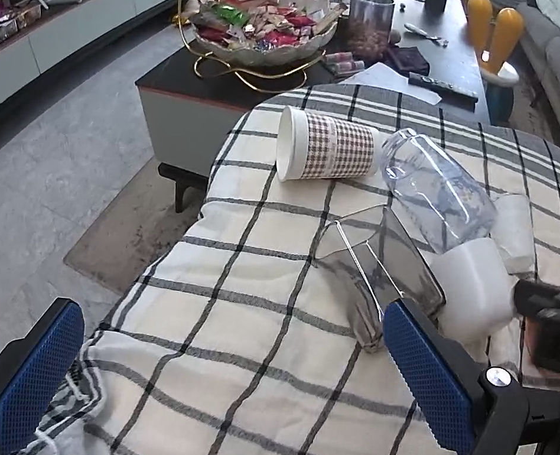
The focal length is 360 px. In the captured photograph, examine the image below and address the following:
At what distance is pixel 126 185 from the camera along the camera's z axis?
39.66 inches

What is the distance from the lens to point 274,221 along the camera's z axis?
32.8cm

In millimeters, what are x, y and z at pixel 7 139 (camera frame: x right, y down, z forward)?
(-1099, -345, 1141)

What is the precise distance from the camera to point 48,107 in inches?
50.04

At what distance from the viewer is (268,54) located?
541mm

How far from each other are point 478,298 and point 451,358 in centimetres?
18.2

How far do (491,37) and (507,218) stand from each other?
3.736 feet

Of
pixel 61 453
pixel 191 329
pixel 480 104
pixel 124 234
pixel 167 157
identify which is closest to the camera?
pixel 61 453

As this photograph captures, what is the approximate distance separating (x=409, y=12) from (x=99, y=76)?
1348 millimetres

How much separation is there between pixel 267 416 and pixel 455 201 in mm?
219

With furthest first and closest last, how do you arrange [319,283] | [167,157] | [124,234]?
[124,234], [167,157], [319,283]

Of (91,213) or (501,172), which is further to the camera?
(91,213)

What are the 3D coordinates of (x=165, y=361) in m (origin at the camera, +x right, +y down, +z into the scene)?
(-0.078, 0.096, 0.235)

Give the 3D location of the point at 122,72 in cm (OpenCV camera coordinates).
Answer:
(-71.1, -70.7, 144.3)

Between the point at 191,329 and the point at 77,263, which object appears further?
the point at 77,263

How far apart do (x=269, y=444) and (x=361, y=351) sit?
9.6 cm

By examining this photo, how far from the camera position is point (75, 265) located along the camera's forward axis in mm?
830

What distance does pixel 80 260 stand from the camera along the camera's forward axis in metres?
0.840

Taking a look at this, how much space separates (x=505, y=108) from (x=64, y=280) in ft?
5.511

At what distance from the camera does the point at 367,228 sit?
287 millimetres

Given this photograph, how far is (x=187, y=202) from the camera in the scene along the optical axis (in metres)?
0.957

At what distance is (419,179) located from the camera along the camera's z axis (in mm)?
298
